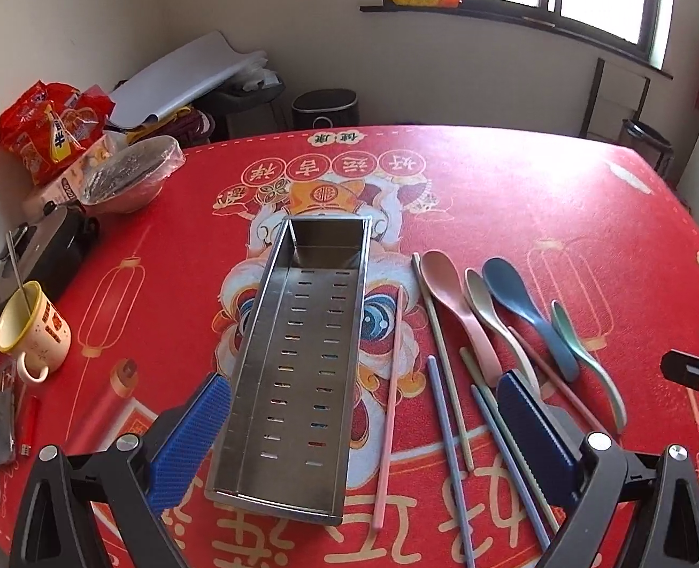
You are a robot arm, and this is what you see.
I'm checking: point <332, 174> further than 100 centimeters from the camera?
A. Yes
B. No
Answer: B
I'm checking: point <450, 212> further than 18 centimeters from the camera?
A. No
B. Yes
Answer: B
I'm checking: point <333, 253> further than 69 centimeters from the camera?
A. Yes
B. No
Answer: B
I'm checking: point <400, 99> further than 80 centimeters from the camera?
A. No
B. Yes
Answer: B
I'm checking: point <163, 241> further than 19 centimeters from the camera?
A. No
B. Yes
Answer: B
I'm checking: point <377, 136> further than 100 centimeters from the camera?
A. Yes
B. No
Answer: B
